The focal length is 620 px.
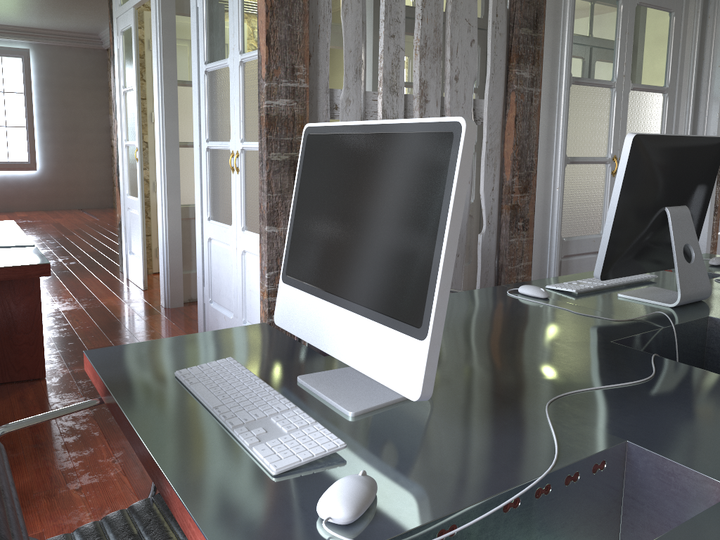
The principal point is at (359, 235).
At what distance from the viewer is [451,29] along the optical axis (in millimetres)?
2725

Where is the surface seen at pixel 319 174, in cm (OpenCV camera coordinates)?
(-8, -12, 120)

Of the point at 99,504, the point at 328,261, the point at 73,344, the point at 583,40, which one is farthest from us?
the point at 73,344

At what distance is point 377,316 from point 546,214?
2.36 meters

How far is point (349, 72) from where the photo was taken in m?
2.47

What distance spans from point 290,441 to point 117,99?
4952 mm

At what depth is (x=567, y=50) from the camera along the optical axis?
10.0 feet

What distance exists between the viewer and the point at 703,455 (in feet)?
2.98

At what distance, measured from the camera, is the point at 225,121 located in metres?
3.34

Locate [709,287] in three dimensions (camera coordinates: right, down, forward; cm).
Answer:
(102, 15, 181)

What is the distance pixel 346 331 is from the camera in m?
1.07

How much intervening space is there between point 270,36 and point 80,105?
9.84m

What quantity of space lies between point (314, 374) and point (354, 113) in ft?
4.99

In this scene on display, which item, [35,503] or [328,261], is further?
[35,503]

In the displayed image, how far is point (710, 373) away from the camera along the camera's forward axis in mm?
1245

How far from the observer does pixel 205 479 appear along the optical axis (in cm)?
82

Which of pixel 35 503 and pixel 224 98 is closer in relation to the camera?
pixel 35 503

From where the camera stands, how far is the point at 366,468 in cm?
86

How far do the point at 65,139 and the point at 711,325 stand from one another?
11.1 metres

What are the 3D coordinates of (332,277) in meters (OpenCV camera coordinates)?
(-0.05, 0.08, 1.12)

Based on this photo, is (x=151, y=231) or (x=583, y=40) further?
(x=151, y=231)

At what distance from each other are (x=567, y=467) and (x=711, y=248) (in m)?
3.65

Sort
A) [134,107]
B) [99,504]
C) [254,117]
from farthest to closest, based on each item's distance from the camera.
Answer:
[134,107]
[254,117]
[99,504]
